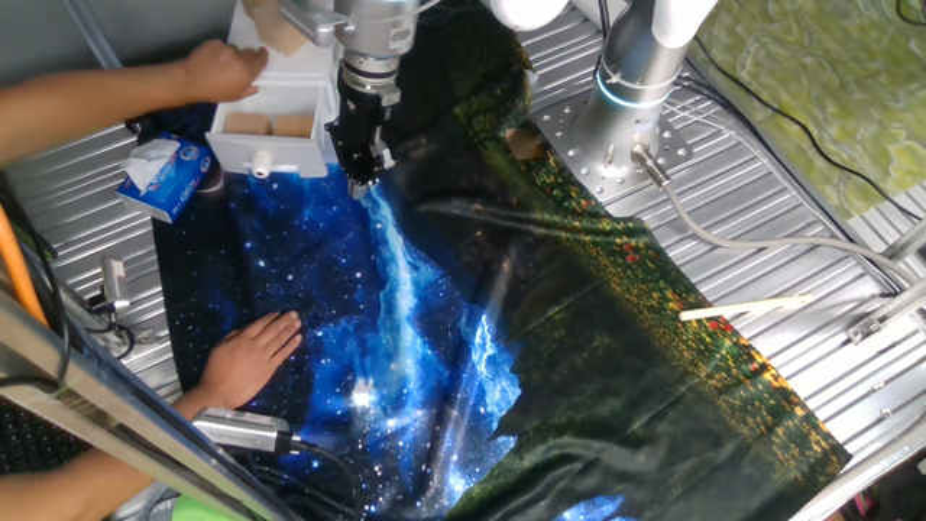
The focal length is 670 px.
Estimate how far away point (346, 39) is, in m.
0.773
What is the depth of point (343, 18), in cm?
75.9
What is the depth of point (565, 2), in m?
0.709
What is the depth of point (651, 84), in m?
1.035
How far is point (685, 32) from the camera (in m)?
0.949
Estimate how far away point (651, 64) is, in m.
0.997
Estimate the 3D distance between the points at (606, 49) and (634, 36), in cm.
7.8
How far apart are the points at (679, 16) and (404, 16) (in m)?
0.393
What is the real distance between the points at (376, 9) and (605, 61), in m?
0.452
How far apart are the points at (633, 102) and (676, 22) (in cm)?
17.3
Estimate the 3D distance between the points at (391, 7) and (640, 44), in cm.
41.4
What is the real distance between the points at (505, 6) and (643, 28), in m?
0.350
